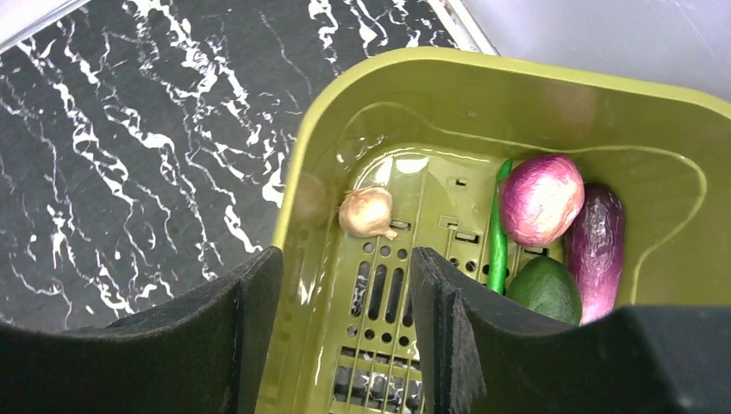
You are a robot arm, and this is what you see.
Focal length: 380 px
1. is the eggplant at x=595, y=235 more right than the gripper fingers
yes
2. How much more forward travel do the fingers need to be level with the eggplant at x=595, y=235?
3.6 in
